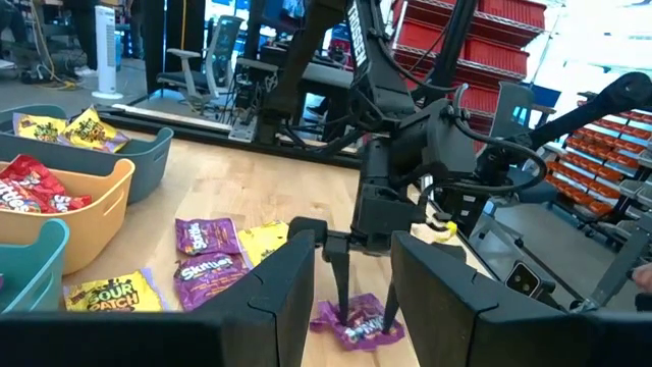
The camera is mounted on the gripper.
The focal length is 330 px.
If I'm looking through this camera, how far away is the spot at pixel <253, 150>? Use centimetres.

approximately 74.8 cm

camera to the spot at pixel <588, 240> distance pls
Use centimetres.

approximately 339.0 cm

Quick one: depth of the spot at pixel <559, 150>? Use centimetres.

approximately 396.5 cm

